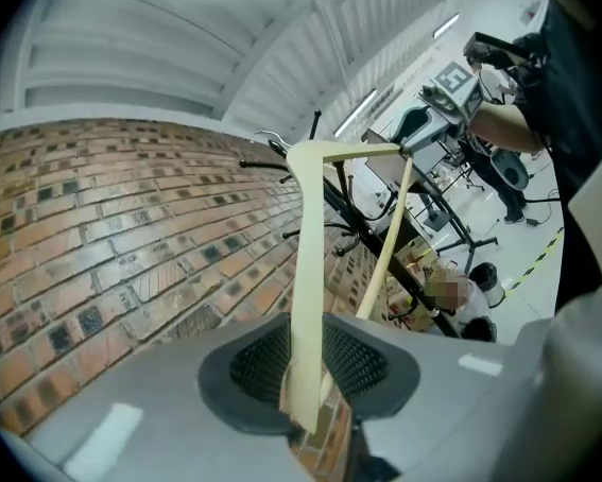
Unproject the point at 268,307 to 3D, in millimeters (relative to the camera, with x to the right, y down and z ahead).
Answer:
(-89, 180, 412)

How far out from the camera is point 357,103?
2539 millimetres

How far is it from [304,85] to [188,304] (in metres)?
2.597

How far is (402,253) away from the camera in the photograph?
1220 millimetres

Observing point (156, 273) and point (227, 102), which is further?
point (227, 102)

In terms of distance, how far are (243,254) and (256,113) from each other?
193.0 centimetres

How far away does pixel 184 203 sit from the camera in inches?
17.09

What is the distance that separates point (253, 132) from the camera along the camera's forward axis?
1795mm

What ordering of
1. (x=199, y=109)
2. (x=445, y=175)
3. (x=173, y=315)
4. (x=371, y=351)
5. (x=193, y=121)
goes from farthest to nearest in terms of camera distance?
(x=445, y=175) → (x=199, y=109) → (x=193, y=121) → (x=173, y=315) → (x=371, y=351)

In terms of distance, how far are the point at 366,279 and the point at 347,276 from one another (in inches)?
8.39

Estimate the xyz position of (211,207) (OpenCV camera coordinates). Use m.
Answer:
(-0.308, -0.114, 0.505)

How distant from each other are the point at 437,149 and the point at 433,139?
2.740 metres

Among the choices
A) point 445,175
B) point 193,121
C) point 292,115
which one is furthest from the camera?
point 445,175

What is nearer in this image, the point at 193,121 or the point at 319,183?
the point at 319,183

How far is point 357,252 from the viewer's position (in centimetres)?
112.4

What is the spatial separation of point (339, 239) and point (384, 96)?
517.8 cm

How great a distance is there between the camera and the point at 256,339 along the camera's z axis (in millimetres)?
75

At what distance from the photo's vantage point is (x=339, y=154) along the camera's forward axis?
0.181 meters

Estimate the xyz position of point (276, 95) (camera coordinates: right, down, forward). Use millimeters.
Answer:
(-302, -1754, 1494)

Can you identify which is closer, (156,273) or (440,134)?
(440,134)

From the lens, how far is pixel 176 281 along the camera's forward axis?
0.298 meters

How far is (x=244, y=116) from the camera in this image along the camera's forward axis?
4.849 feet

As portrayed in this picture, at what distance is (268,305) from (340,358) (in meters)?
0.358
